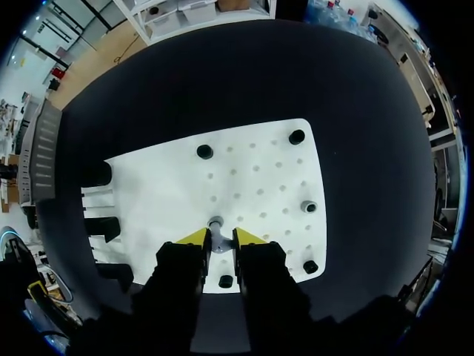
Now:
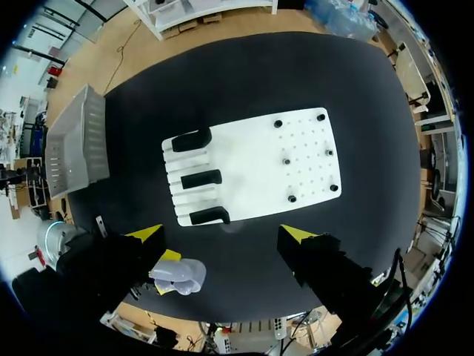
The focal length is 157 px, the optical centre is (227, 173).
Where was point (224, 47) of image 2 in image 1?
[165, 46]
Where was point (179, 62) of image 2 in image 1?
[118, 71]
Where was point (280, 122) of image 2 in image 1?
[208, 149]
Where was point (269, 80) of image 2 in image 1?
[211, 79]
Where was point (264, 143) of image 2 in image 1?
[180, 186]
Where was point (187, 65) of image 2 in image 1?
[123, 74]
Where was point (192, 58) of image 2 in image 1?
[129, 65]
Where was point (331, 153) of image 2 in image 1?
[313, 207]
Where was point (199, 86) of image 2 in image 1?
[123, 98]
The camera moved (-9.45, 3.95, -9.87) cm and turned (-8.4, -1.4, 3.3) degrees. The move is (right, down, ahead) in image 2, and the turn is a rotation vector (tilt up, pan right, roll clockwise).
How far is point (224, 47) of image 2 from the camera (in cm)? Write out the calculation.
Match in image 1: (165, 46)
Lens distortion: too large to triangulate
Estimated depth ≈ 23.7 cm
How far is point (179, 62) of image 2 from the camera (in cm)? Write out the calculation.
Match in image 1: (118, 71)
Lens distortion: too large to triangulate
Estimated depth ≈ 25.2 cm
